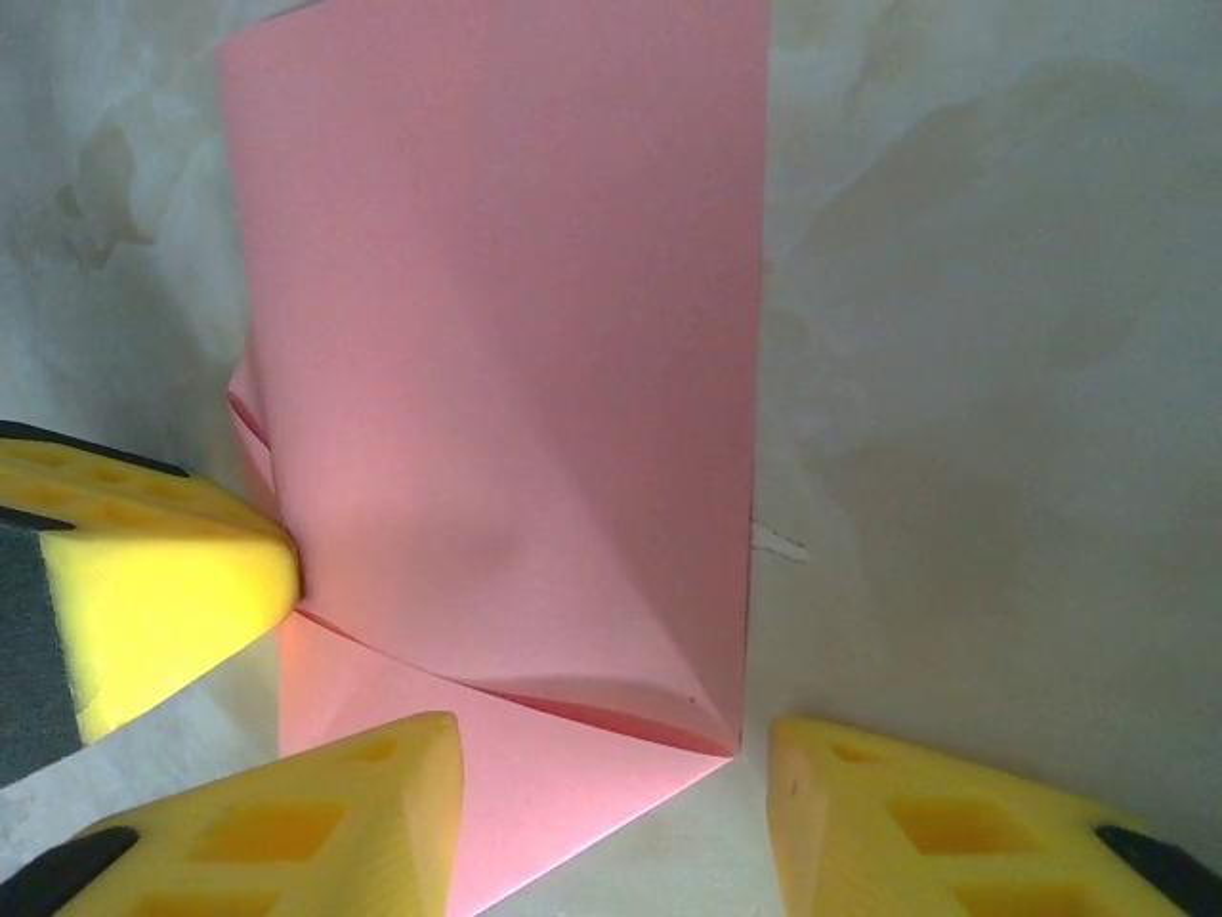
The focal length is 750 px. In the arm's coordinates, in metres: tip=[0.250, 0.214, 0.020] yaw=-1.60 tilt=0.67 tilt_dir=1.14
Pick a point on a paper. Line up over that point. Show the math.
Paper: pixel (497, 344)
Going straight down, the gripper lands at: (663, 713)
Offset right in the picture ~ -0.027 m
Offset up in the picture ~ 0.049 m
Picture right, in the arm's axes = (cos(yaw), sin(yaw)) = (cos(-1.60), sin(-1.60)) = (-0.029, -1.000)
Picture up, in the arm's axes = (-sin(yaw), cos(yaw)) = (1.000, -0.029)
Move = offset right * picture right + offset up * picture up = -0.027 * (-0.029, -1.000) + 0.049 * (1.000, -0.029) = (0.050, 0.026) m
Goal = tip + move = (0.250, 0.214) + (0.050, 0.026) = (0.300, 0.240) m
Length of the move = sqrt(0.050**2 + 0.026**2) = 0.056 m
Already lined up (within 0.02 m)? 0.056 >= 0.02, so no
